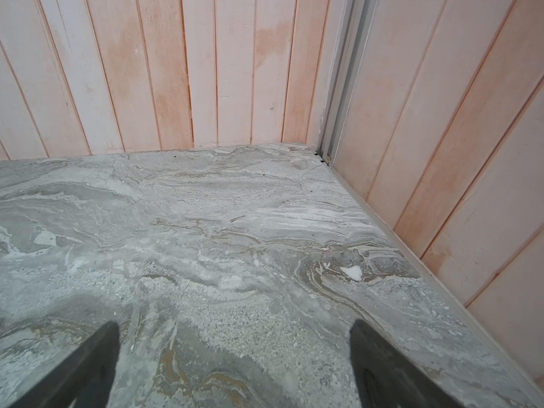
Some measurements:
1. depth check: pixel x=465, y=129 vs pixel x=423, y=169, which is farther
Pixel x=423, y=169
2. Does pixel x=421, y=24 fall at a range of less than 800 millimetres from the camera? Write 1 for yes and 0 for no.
1
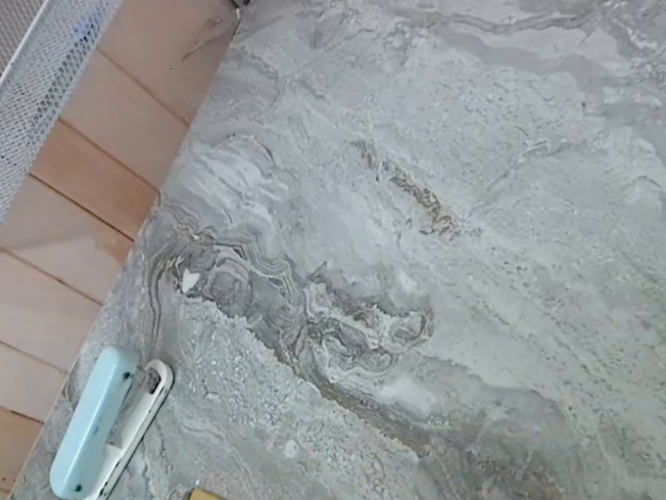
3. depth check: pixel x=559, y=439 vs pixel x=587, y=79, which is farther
Pixel x=587, y=79
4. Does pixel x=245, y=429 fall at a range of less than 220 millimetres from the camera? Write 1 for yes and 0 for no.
0
